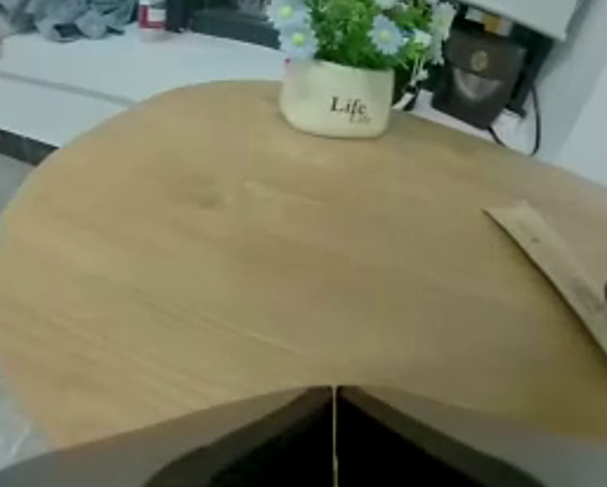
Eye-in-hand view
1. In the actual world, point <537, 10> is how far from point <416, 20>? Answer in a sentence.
I get 477mm.
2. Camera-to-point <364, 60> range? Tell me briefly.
Close to 316mm.
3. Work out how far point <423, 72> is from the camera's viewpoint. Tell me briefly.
Maybe 601mm.
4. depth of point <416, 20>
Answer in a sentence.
Its depth is about 285mm.
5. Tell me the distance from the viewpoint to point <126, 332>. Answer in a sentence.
That's 172mm.
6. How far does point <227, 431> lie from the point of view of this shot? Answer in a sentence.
It's roughly 83mm from the lens.
